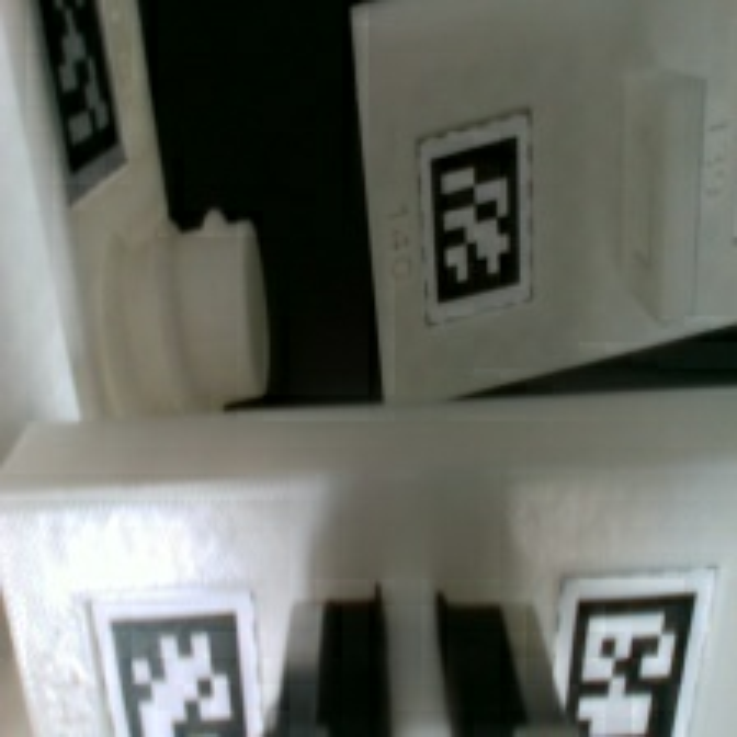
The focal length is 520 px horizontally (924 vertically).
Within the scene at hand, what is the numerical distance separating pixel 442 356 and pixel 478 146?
29mm

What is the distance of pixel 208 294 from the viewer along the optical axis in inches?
3.72

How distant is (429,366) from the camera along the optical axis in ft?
0.417

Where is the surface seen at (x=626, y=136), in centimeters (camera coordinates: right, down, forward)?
(5.7, -2.8, 11.7)

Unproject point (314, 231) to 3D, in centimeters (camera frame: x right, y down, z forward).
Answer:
(-1.5, -1.9, 13.1)

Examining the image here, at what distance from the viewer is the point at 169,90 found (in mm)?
122

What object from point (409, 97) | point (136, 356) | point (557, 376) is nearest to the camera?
point (136, 356)

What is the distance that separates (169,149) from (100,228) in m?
0.035

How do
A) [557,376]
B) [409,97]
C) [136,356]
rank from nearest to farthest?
[136,356], [409,97], [557,376]

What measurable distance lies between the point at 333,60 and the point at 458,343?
0.158 feet

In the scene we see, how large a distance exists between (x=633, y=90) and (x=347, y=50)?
2.50 inches

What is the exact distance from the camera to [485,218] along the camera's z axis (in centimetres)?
12.1

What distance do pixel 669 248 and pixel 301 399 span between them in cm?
8.9

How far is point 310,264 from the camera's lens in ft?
0.435

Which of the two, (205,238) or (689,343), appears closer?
(205,238)

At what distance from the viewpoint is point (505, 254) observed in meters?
0.123

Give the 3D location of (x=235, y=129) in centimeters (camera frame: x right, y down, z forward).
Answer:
(-3.3, -3.1, 12.5)

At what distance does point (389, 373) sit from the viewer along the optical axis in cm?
12.7

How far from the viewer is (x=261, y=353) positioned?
102mm

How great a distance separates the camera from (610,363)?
0.142 meters

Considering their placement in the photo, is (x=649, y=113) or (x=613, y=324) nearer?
(x=649, y=113)

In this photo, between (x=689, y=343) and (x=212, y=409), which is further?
(x=689, y=343)
